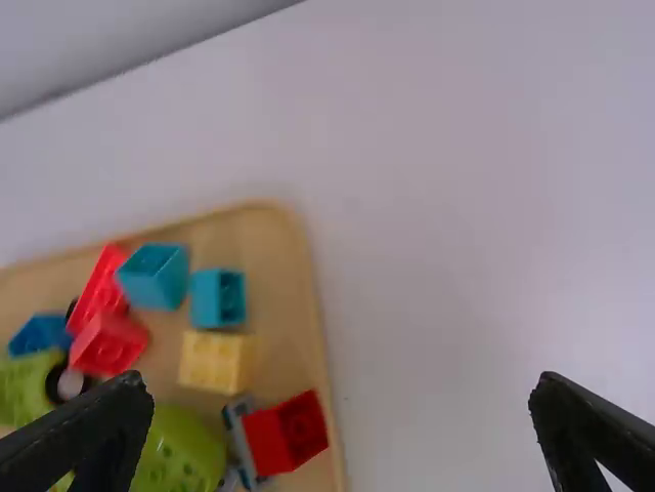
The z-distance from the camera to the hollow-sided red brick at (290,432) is 0.202 m.
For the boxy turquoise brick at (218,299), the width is 0.030 m.
